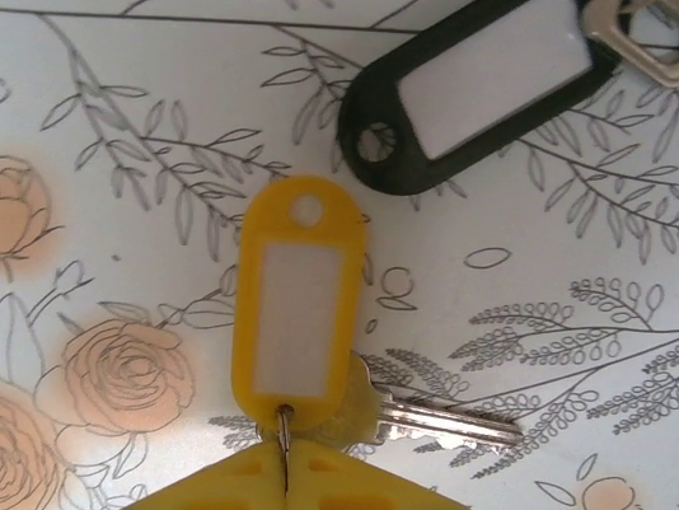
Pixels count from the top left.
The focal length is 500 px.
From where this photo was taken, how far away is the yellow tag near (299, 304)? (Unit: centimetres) 9.0
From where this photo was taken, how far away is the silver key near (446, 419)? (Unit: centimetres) 10.0
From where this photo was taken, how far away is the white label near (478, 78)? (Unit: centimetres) 7.8
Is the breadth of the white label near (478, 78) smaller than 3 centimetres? Yep
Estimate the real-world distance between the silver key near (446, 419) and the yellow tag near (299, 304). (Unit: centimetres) 4.0
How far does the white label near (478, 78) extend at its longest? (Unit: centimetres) 2.9
